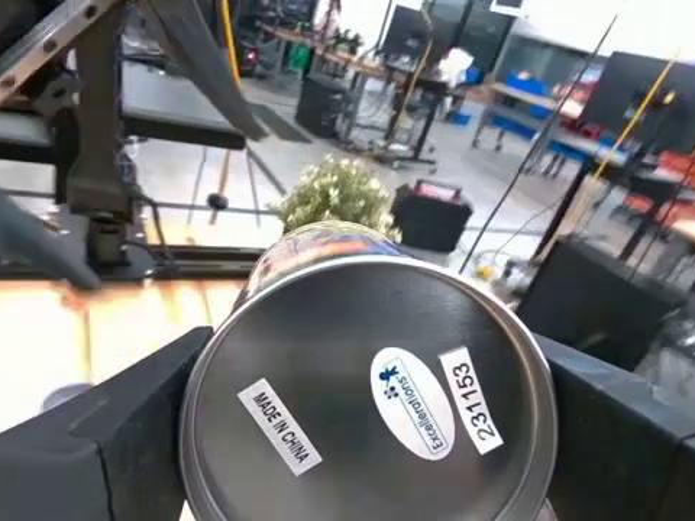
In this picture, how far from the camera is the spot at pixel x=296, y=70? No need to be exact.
5.5 meters
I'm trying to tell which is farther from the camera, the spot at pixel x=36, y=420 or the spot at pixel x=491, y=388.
the spot at pixel x=491, y=388
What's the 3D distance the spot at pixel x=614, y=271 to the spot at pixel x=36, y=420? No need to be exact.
2.5 meters
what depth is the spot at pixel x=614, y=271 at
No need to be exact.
2.3 meters
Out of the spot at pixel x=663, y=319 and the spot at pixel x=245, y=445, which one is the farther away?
the spot at pixel x=663, y=319
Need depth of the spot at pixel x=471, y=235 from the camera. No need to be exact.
3.7 meters
